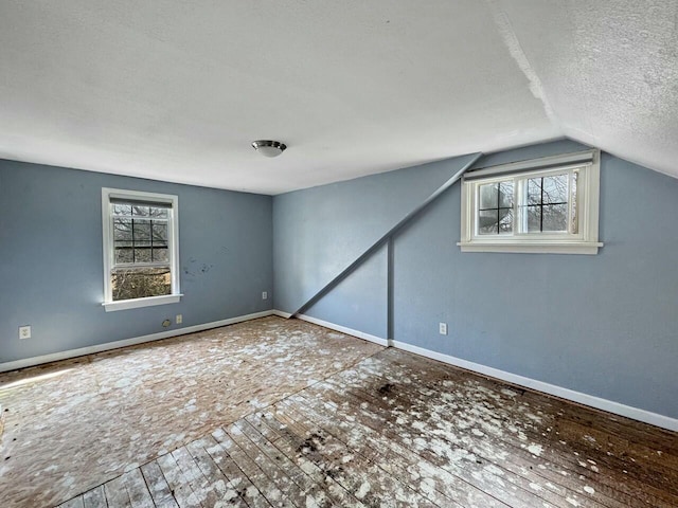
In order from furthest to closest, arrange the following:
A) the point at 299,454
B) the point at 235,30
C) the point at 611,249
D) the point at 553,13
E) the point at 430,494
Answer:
the point at 611,249 → the point at 299,454 → the point at 430,494 → the point at 235,30 → the point at 553,13

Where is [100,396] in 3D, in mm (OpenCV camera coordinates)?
(-1996, 1191, 2434)

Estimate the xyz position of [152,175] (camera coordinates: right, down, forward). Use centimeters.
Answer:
(-225, -95, 350)

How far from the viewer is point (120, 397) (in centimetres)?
242

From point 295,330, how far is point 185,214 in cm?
223

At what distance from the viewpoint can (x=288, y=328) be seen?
4273 mm

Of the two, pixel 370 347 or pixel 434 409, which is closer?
pixel 434 409

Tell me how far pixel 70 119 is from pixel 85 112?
198mm

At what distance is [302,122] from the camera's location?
1.98m

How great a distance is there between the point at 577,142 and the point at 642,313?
1344 mm

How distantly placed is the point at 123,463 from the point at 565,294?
10.8ft

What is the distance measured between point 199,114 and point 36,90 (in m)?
0.77

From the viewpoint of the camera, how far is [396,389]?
253 cm

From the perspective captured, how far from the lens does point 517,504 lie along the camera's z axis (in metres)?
1.43

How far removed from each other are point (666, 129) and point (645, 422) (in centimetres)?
205

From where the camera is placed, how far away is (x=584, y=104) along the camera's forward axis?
55.5 inches

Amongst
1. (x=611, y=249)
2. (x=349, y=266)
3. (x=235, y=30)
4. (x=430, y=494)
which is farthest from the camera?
(x=349, y=266)

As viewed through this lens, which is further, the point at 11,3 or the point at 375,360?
the point at 375,360

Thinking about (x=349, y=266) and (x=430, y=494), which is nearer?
(x=430, y=494)

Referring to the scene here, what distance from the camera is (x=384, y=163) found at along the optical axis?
3061 mm

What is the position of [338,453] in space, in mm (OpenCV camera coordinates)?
(-3, 1214, 1771)

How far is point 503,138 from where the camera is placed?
2.30 metres

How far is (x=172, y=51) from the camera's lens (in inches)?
47.9
